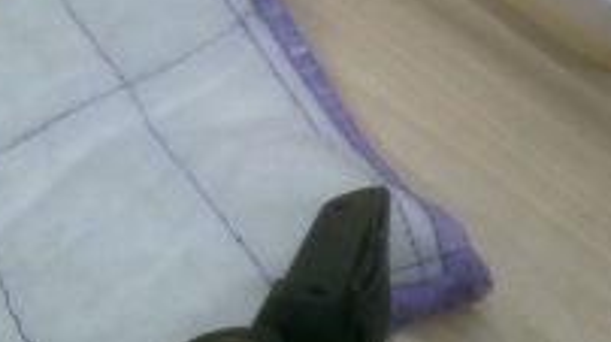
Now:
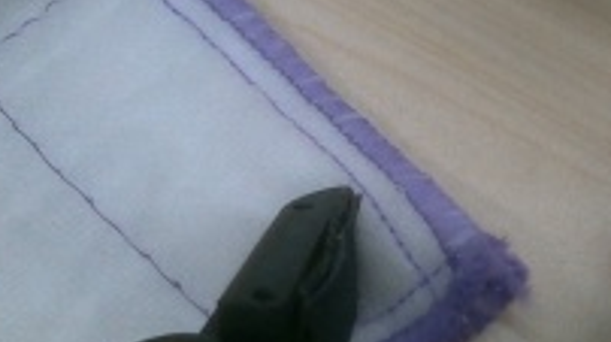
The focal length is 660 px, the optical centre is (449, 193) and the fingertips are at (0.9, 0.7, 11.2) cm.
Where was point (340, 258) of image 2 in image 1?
[383, 256]
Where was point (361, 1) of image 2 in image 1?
[411, 82]
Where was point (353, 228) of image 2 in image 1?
[387, 226]
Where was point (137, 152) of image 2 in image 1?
[236, 162]
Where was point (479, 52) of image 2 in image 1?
[492, 128]
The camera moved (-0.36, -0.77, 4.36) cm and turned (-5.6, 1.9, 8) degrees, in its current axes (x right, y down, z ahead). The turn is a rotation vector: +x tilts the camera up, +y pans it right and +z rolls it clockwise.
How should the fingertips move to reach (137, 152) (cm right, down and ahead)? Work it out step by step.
Same point in image 1: (236, 162)
Lens distortion: small
With the camera's turn undone = (236, 162) rotated by (5.6, -1.9, -8) degrees = (203, 129)
Shift in x = 203 - 137 = 66 px
Pixels from centre = 203 - 449 = -246 px
Depth = (focal length * move right - pixels from centre * move ahead) / shift = (660 * (-0.36) - (-246) * 4.36) / 66 = (-237.6 - (-1072.56)) / 66 = 834.96 / 66 = 12.7 cm
Right of the camera = (x - centre x) * depth / focal length = (137 - 449) * 12.7 / 660 = -6.0 cm
Down from the camera = (y - centre y) * depth / focal length = (152 - 193) * 12.7 / 660 = -0.8 cm
Offset = (right, down, depth) - fingertips = (-6.0, -0.8, 12.7) - (0.9, 0.7, 11.2) = (-6.9, -1.5, 1.5) cm
Between the fingers? no
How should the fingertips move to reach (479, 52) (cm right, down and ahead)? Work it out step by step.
Same point in image 1: (492, 128)
Lens distortion: small
With the camera's turn undone = (492, 128) rotated by (5.6, -1.9, -8) degrees = (456, 58)
Shift in x = 456 - 479 = -23 px
Pixels from centre = 456 - 449 = 7 px
Depth = (focal length * move right - pixels from centre * move ahead) / shift = (660 * (-0.36) - 7 * 4.36) / (-23) = (-237.6 - 30.52) / (-23) = -268.12 / (-23) = 11.7 cm
Right of the camera = (x - centre x) * depth / focal length = (479 - 449) * 11.7 / 660 = 0.5 cm
Down from the camera = (y - centre y) * depth / focal length = (52 - 193) * 11.7 / 660 = -2.5 cm
Offset = (right, down, depth) - fingertips = (0.5, -2.5, 11.7) - (0.9, 0.7, 11.2) = (-0.4, -3.2, 0.5) cm
Between the fingers? no
